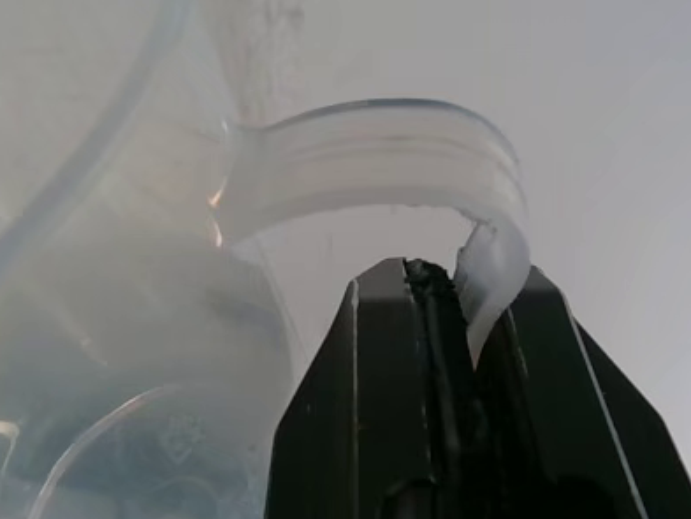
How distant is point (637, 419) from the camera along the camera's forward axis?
6.3cm

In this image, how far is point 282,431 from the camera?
65mm

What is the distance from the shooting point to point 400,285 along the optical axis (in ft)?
0.24

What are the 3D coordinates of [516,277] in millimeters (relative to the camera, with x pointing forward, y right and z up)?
(70, 17, -2)

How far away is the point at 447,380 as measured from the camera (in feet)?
0.22

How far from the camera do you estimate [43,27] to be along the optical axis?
0.527ft

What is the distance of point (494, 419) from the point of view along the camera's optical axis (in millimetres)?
63

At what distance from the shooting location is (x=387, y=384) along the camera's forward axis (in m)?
0.06

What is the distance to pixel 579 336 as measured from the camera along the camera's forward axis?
0.07 metres

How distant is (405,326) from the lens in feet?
0.23
